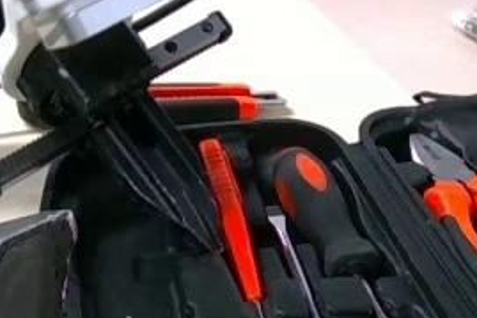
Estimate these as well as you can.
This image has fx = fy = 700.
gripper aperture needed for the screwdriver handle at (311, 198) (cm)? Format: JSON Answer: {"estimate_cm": 2.3}
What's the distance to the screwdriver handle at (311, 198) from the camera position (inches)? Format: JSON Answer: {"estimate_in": 12.0}
